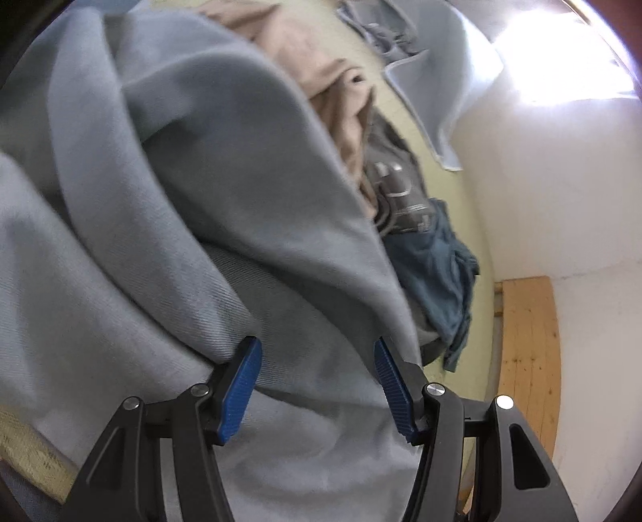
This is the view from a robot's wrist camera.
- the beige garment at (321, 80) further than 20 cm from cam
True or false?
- False
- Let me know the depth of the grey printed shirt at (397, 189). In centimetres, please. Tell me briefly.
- It's 22.1 cm away.
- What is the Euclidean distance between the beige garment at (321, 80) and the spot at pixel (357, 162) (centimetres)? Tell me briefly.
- They're about 6.0 cm apart.
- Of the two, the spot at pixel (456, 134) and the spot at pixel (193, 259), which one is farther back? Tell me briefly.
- It would be the spot at pixel (456, 134).
